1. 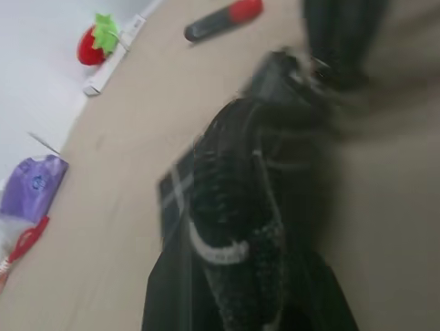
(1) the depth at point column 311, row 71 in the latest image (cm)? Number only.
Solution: 14.1
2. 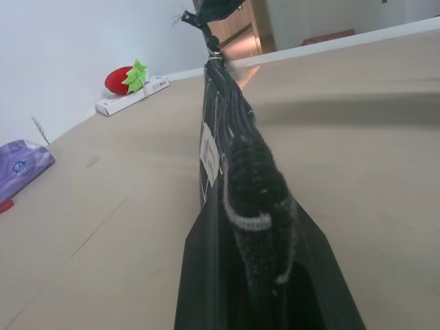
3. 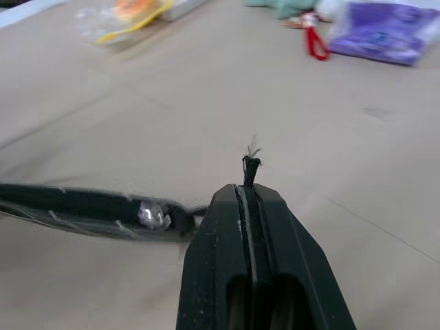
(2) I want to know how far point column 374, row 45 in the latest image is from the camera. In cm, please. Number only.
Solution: 35.9
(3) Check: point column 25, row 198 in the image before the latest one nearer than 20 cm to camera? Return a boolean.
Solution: False
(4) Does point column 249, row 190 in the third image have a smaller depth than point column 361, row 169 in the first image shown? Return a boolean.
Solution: True
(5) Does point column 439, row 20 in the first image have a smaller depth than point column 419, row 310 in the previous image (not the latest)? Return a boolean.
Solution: False
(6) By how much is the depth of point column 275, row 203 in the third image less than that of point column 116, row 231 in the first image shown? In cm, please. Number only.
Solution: 21.2
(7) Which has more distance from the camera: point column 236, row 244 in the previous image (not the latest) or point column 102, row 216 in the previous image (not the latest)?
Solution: point column 102, row 216 in the previous image (not the latest)
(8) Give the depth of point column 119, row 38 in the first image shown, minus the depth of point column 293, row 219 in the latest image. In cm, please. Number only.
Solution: 63.2
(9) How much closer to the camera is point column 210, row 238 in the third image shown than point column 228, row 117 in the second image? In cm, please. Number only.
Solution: 2.3
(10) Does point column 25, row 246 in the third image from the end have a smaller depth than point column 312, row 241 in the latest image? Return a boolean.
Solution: False
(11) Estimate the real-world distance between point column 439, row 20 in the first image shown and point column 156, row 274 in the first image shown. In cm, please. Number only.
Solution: 15.8
